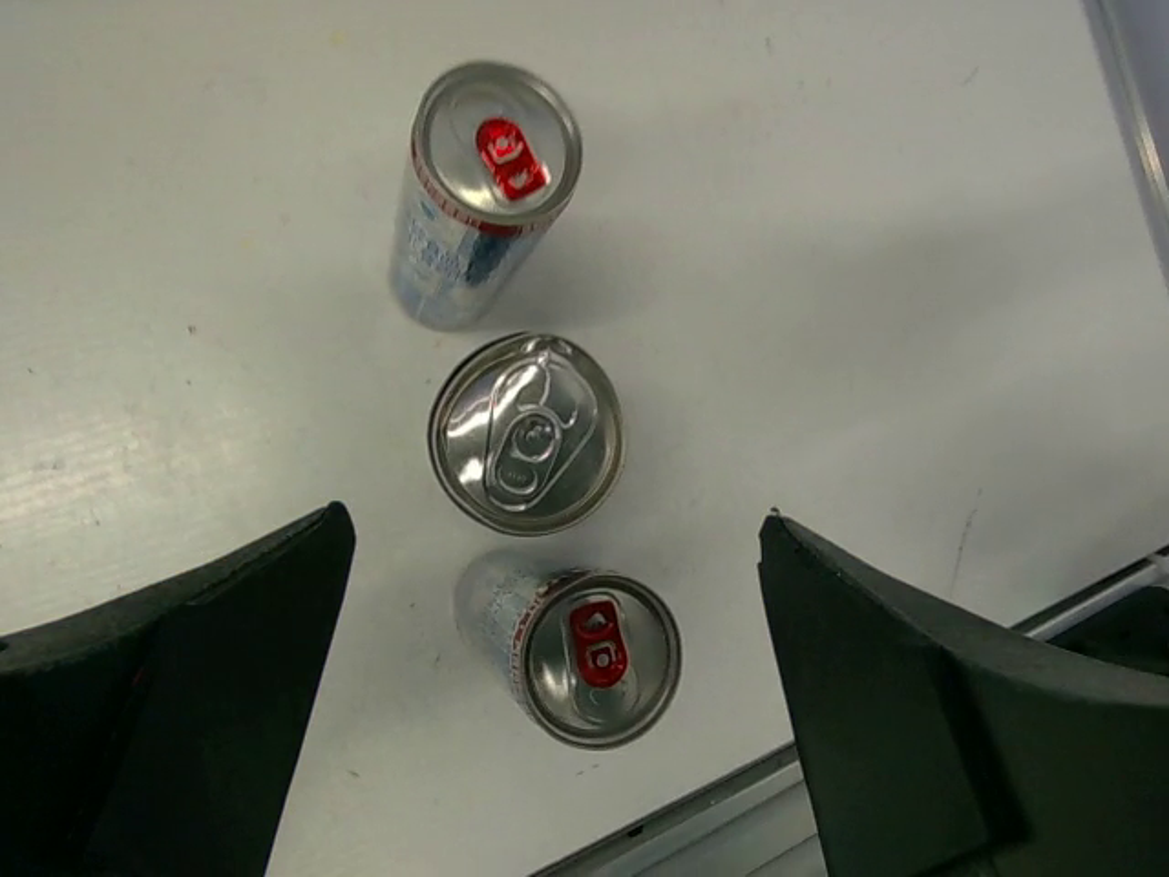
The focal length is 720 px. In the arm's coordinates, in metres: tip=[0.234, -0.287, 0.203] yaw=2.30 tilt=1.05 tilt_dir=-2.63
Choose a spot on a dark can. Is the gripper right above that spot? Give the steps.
Dark can: pixel (526, 433)
Where the gripper would land: (500, 528)
Offset right in the picture ≈ 0.006 m
Offset up in the picture ≈ 0.026 m
Picture right, in the arm's axes = (cos(yaw), sin(yaw)) = (cos(2.30), sin(2.30)) = (-0.666, 0.746)
Picture up, in the arm's axes = (-sin(yaw), cos(yaw)) = (-0.746, -0.666)
Move = offset right × picture right + offset up × picture up = 0.006 × (-0.666, 0.746) + 0.026 × (-0.746, -0.666) = (-0.023, -0.013) m
Goal = tip + move = (0.234, -0.287) + (-0.023, -0.013) = (0.211, -0.300) m
Length of the move = √((-0.023)² + (-0.013)²) = 0.026 m
Lined up (within 0.02 m)? 0.026 ≥ 0.02, so no
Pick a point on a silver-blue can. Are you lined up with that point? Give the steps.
Silver-blue can: pixel (484, 183)
Where the gripper would land: (500, 528)
Offset right in the picture ≈ -0.005 m
Offset up in the picture ≈ 0.102 m
Picture right, in the arm's axes = (cos(yaw), sin(yaw)) = (cos(2.30), sin(2.30)) = (-0.666, 0.746)
Picture up, in the arm's axes = (-sin(yaw), cos(yaw)) = (-0.746, -0.666)
Move = offset right × picture right + offset up × picture up = -0.005 × (-0.666, 0.746) + 0.102 × (-0.746, -0.666) = (-0.073, -0.072) m
Goal = tip + move = (0.234, -0.287) + (-0.073, -0.072) = (0.161, -0.359) m
Length of the move = √((-0.073)² + (-0.072)²) = 0.103 m
Lined up (within 0.02 m)? 0.103 ≥ 0.02, so no
